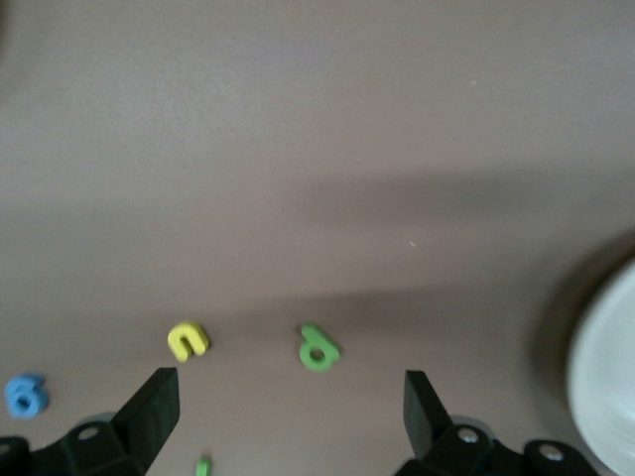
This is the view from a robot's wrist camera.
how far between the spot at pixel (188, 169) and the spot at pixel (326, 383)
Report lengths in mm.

177 mm.

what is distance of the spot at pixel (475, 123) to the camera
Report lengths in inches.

9 in.

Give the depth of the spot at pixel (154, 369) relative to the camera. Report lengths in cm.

28 cm.

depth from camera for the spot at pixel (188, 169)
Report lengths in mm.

245 mm.

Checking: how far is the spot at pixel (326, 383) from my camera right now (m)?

0.28 m.

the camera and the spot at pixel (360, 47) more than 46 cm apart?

No.

